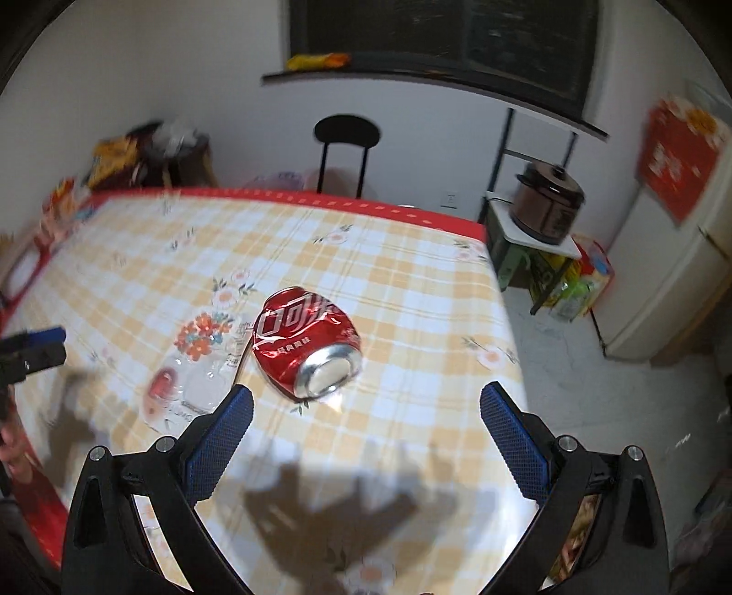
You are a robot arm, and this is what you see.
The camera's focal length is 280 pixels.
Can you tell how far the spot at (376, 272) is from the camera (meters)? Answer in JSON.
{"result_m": 0.354}
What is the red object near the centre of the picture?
Can
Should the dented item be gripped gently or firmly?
Gently
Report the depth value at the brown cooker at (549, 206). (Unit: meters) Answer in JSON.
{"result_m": 0.795}
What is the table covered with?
The table is covered with a pale yellow checked, floral cloth with a red border.
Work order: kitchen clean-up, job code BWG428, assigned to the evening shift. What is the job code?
BWG428
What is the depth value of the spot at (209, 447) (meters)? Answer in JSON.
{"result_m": 0.072}
